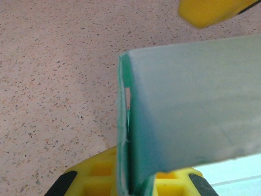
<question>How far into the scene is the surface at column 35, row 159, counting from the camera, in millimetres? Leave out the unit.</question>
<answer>134</answer>
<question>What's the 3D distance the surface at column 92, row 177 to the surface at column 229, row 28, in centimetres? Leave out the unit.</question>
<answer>26.9</answer>
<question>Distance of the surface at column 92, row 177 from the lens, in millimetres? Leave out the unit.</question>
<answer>60</answer>
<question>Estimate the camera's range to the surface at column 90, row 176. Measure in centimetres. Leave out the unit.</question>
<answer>6.2</answer>
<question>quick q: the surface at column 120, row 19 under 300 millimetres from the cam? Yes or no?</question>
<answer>Yes</answer>
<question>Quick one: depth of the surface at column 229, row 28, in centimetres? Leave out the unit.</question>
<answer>23.1</answer>
